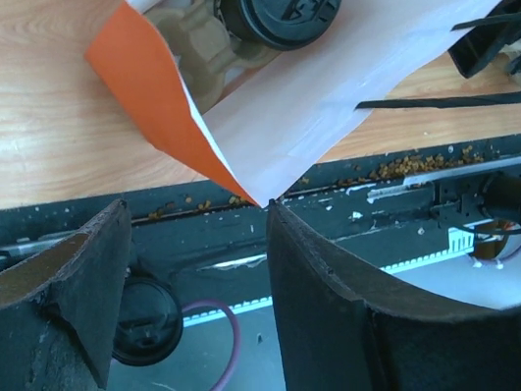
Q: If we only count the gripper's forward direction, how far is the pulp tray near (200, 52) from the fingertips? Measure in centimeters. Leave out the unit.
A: 25.7
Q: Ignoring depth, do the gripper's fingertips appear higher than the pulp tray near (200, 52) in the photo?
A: no
